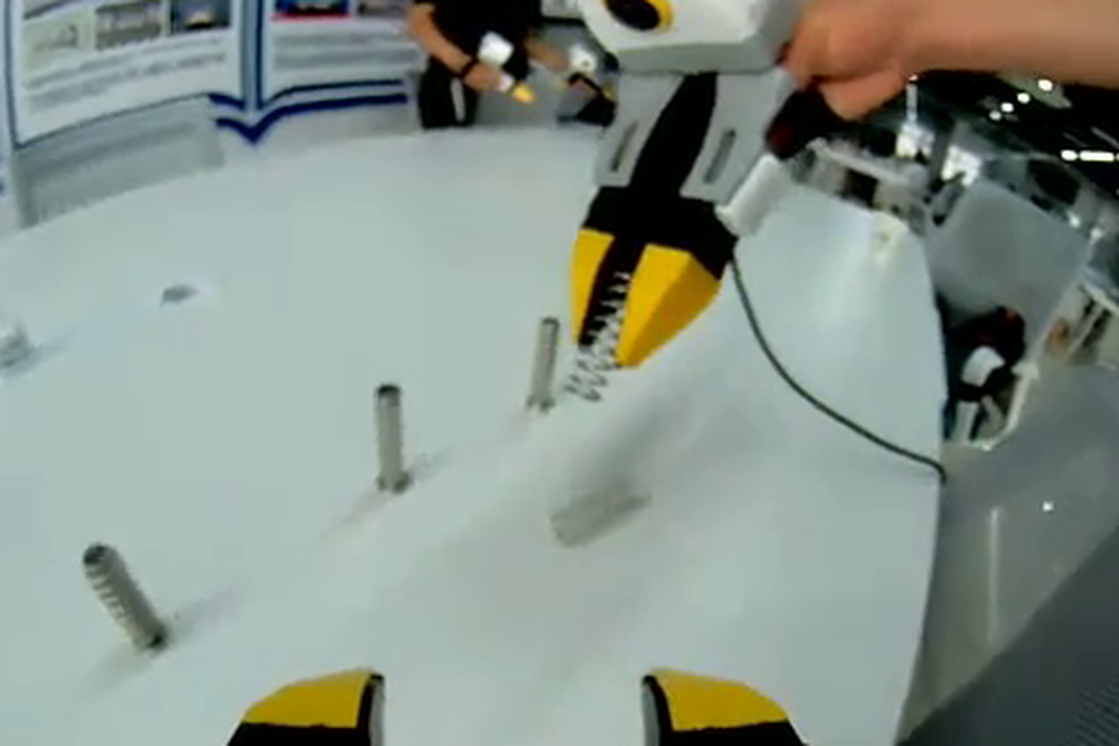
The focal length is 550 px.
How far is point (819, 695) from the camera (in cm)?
18.9
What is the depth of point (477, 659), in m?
0.201
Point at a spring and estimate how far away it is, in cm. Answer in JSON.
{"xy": [594, 361], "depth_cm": 20.9}
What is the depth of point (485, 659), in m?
0.202
